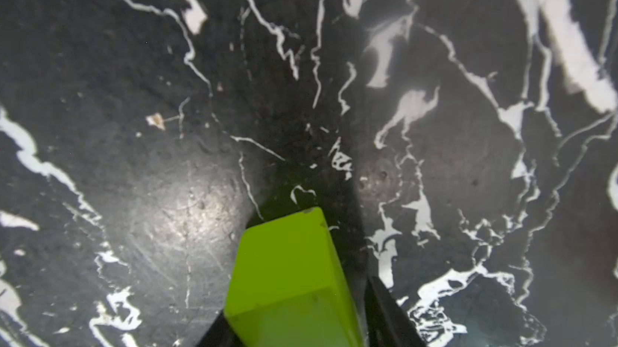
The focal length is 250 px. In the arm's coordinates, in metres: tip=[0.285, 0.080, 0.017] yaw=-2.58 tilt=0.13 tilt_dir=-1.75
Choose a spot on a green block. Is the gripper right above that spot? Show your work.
Green block: at (290, 313)
Spot straight below the gripper: (328, 292)
Gap right in the image ≈ -0.013 m
Gap up in the image ≈ 0.022 m (as if seen from straight overhead; perspective puts the point's pixel below the landing spot)
Image right, in the arm's axes = (cos(yaw), sin(yaw)) = (cos(-2.58), sin(-2.58)) = (-0.846, -0.533)
Image up, in the arm's axes = (-sin(yaw), cos(yaw)) = (0.533, -0.846)
Move = gap right × image right + gap up × image up = -0.013 × (-0.846, -0.533) + 0.022 × (0.533, -0.846) = (0.023, -0.012) m
Target = tip + move = (0.285, 0.080) + (0.023, -0.012) = (0.308, 0.068) m
Length of the move = √(0.023² + (-0.012)²) = 0.026 m
Lined up (within 0.02 m)? 0.026 ≥ 0.02, so no
